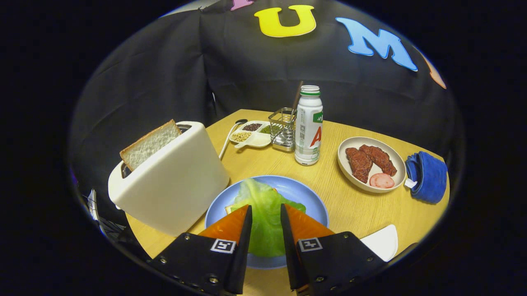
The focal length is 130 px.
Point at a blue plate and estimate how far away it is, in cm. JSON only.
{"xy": [306, 195], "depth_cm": 22.3}
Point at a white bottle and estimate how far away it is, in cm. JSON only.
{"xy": [308, 125], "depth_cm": 24.7}
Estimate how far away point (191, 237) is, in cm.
6.1
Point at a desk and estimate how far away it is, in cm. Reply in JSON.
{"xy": [354, 205], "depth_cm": 20.5}
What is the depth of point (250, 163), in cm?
35.4
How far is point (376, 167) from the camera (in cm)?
25.6
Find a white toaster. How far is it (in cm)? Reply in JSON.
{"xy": [173, 185], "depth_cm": 15.9}
